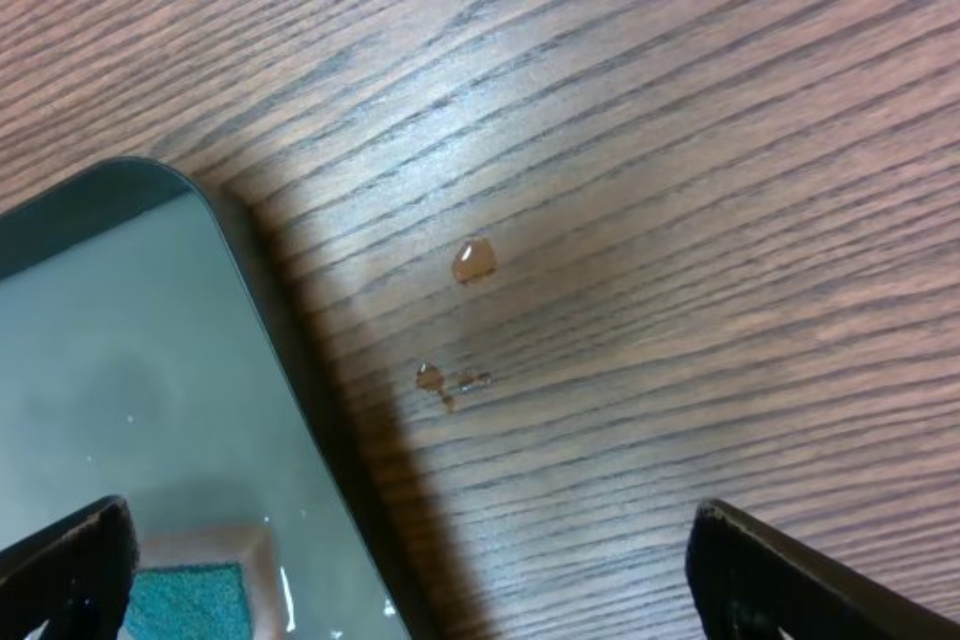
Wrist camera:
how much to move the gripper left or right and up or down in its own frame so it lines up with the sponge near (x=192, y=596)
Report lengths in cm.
Left 7.3 cm, down 9.4 cm.

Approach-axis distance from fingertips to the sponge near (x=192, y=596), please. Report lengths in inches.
2.5 in.

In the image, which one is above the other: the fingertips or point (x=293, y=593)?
The fingertips.

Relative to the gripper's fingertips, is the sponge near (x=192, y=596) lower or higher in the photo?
Lower.

